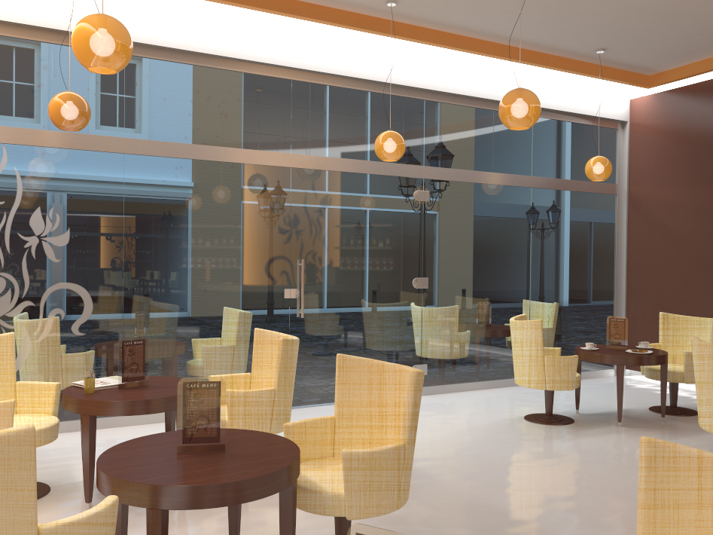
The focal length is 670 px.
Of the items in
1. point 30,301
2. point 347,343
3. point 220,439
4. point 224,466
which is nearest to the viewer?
point 224,466

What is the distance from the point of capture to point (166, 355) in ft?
20.7

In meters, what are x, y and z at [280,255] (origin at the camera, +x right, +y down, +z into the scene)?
(-0.78, -0.12, 6.85)

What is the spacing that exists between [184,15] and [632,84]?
18.5 feet

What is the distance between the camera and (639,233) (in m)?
8.98

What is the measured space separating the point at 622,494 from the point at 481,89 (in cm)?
504

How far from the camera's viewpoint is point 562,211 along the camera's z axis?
8.69 m

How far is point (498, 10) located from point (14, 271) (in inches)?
199

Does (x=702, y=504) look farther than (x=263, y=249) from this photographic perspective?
No

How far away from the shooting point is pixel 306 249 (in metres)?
6.98

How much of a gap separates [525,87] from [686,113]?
2079mm

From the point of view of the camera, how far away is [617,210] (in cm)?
916

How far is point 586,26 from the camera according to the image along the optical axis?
6.92m

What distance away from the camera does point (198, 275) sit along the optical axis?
21.2 ft

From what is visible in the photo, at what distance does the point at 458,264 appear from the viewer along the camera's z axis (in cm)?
792

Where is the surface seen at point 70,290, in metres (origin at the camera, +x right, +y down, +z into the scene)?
(-2.53, 0.20, 5.92)

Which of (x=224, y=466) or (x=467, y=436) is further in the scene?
(x=467, y=436)

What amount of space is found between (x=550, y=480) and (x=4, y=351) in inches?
155

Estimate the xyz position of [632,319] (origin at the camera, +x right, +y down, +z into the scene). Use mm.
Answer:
(3769, 714, 9066)

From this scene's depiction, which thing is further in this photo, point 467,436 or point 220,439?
point 467,436

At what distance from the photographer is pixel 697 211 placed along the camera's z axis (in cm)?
822

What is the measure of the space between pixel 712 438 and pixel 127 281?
17.9 ft

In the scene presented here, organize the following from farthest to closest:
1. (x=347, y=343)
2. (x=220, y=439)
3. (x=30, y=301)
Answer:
1. (x=347, y=343)
2. (x=30, y=301)
3. (x=220, y=439)
